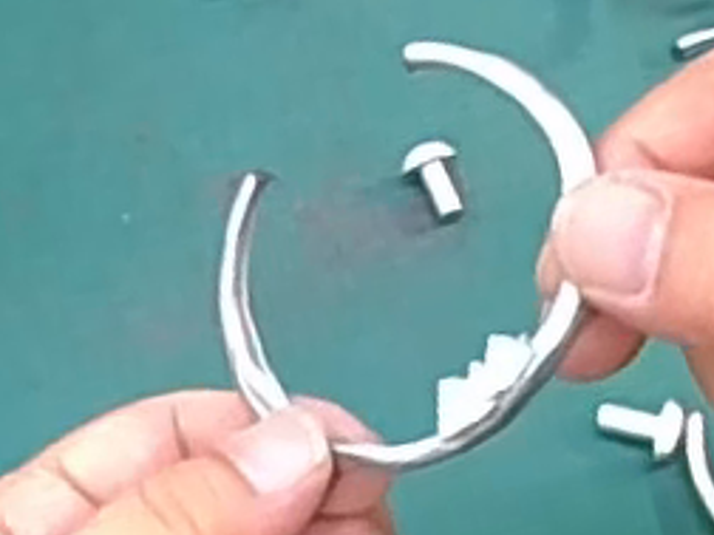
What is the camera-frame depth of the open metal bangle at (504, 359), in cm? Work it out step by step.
Edges: (412, 41), (409, 471)
True size across the line of sight: about 6.2 cm
Size in pixels = sqrt((412 - 409)^2 + (471 - 41)^2) = 430 px
Focal length: about 1650 px
Distance from the camera = focal length * true size / size in pixels = 1650 * 6.2 / 430 = 23.8 cm
